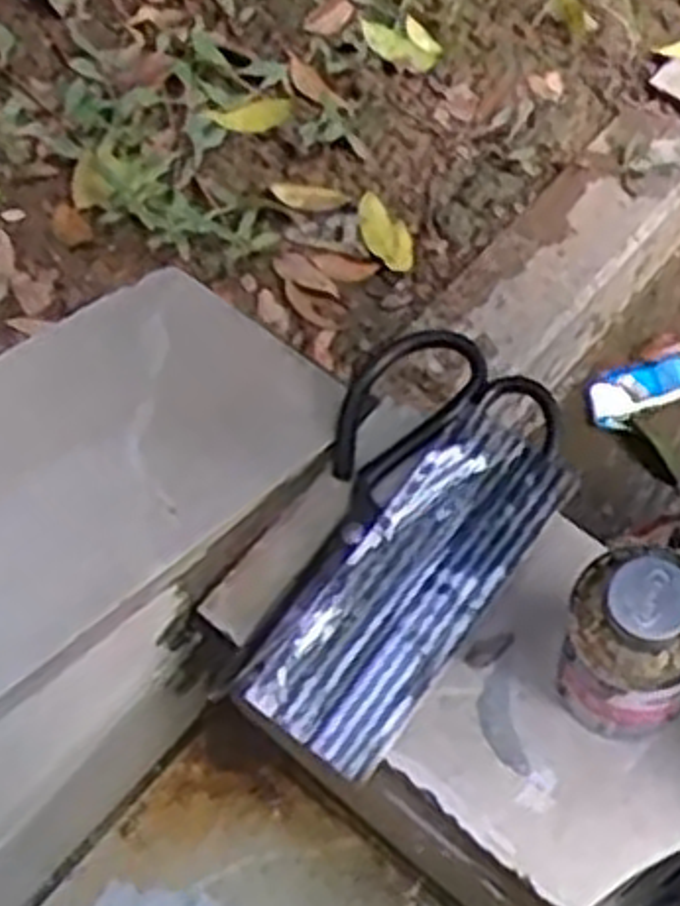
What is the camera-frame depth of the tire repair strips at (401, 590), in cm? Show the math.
Edges: (514, 427), (292, 742)
True span parallel to the image plane ≈ 19.0 cm
Span in pixels = √((514 − 292)² + (742 − 427)²) = 385 px
Focal length ≈ 1310 px
Distance from the camera = focal length × true span / span in pixels = 1310 × 19.0 / 385 = 64.6 cm
